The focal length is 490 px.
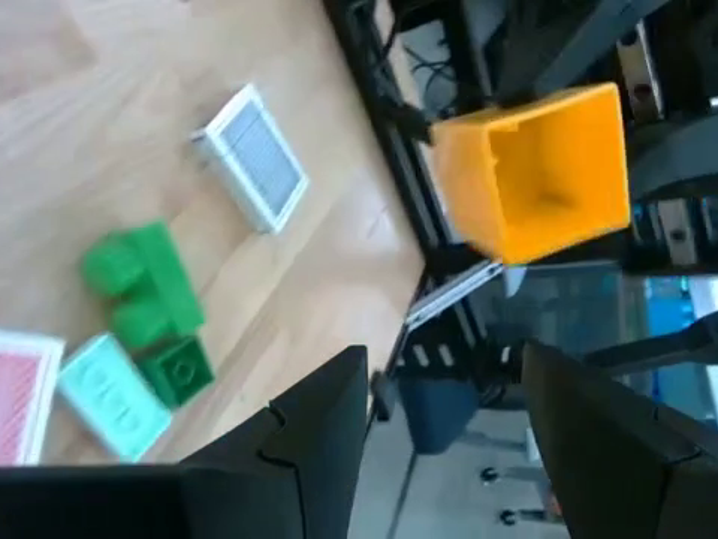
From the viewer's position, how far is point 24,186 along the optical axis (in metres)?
0.242

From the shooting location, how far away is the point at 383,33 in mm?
554

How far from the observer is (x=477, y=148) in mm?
103

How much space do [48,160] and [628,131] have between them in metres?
0.266

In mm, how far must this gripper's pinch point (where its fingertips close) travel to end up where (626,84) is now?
130

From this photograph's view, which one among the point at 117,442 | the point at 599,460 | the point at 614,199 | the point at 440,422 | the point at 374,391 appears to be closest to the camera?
the point at 599,460

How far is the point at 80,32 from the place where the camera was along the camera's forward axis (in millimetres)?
274

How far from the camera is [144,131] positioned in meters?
0.302

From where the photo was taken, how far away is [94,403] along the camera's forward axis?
247 mm

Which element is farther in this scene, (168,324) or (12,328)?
(168,324)

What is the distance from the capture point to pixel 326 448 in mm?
71

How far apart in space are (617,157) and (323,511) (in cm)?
9.1

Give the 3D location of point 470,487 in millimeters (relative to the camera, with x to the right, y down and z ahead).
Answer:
(736, 1431, 3109)

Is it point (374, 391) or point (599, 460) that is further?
point (374, 391)

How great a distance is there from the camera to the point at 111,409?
253 millimetres

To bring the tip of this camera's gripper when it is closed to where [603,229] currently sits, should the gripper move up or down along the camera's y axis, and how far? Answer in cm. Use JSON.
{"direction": "up", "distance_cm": 2.9}

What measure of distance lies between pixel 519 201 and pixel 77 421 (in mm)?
242

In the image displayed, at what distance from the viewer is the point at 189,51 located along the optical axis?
338 millimetres

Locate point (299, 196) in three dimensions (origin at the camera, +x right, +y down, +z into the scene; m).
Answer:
(-0.050, -0.063, 0.430)

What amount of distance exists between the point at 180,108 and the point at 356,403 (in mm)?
295

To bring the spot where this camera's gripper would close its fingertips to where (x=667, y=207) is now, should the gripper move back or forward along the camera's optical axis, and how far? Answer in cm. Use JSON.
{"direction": "forward", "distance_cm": 7.2}

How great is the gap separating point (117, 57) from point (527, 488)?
374.3cm

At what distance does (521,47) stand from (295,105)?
0.330 m

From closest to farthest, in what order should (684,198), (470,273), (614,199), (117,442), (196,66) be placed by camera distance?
1. (614,199)
2. (684,198)
3. (117,442)
4. (196,66)
5. (470,273)

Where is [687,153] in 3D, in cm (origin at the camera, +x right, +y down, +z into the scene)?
(10.5, -3.7, 14.6)

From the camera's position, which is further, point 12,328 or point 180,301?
point 180,301

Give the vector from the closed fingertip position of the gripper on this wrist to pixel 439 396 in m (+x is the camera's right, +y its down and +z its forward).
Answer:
(0.215, 0.347, 1.280)
